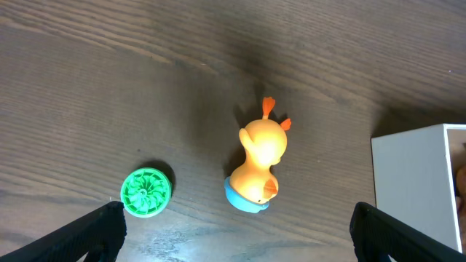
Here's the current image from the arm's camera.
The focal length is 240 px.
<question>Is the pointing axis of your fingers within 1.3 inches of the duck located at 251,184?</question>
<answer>No.</answer>
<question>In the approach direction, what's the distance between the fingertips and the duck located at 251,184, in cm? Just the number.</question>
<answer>12.1</answer>
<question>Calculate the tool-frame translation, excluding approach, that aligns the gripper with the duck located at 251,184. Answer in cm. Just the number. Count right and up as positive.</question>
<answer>1.7, -8.1</answer>
